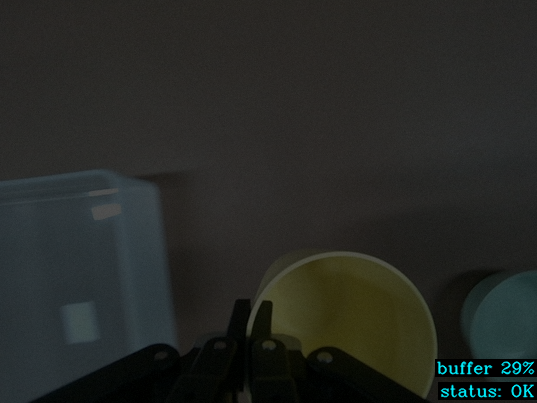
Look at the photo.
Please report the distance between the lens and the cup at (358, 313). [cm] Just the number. 19.5
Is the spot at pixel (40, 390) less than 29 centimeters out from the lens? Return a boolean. False
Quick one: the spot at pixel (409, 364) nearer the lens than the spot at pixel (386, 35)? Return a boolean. True
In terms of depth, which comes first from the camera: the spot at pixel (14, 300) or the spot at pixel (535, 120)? spot at pixel (535, 120)
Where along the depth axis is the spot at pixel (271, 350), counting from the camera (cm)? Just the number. 11.5
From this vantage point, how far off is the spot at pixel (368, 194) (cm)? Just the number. 35.3
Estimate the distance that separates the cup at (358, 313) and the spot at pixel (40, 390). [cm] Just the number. 40.3
